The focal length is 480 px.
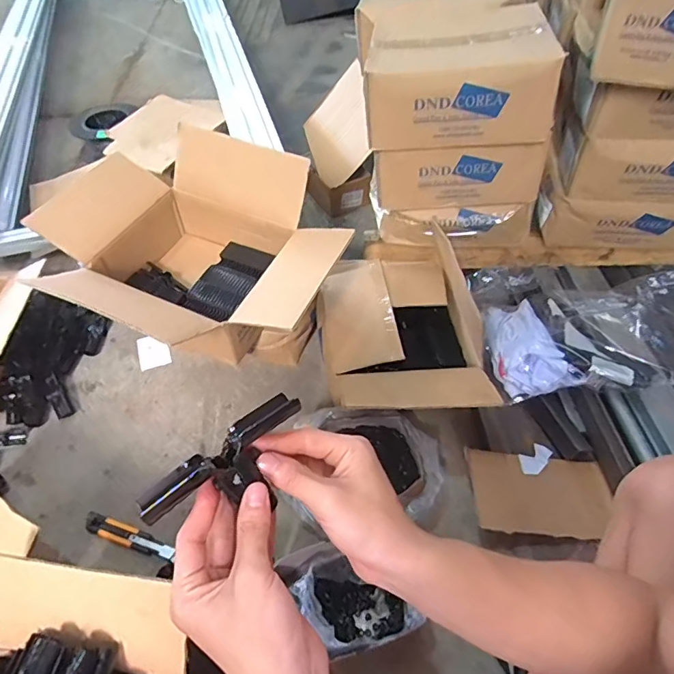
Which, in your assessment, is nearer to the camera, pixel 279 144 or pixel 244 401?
pixel 244 401

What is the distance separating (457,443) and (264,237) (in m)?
0.578

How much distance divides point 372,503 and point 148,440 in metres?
0.748

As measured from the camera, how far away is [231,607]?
0.293 m

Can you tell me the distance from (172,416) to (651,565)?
84.1cm

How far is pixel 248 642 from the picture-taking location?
0.932 feet

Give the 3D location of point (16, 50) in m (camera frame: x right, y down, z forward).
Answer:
(-1.129, -1.011, 1.678)

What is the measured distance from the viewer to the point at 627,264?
3.619ft

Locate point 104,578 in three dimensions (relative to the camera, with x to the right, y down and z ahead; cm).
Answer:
(-28.8, 29.9, 59.1)

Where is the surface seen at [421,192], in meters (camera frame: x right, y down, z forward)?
(0.165, -0.281, 0.928)

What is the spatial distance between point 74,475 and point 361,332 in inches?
24.43

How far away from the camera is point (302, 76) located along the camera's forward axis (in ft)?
6.234

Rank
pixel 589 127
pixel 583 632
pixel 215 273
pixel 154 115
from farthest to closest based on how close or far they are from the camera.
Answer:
pixel 154 115, pixel 215 273, pixel 589 127, pixel 583 632

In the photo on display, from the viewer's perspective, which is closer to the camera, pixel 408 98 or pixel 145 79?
pixel 408 98

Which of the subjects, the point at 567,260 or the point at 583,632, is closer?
the point at 583,632

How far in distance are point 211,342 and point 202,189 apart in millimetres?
347

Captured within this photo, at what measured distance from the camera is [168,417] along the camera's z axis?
993 mm

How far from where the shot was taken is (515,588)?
1.156 ft

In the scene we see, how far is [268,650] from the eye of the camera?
0.280m

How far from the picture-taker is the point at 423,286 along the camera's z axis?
1.057 metres

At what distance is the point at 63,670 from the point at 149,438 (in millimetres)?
454

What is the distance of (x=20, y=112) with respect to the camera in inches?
60.01

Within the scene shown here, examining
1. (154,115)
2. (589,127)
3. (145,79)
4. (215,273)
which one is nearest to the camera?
(589,127)
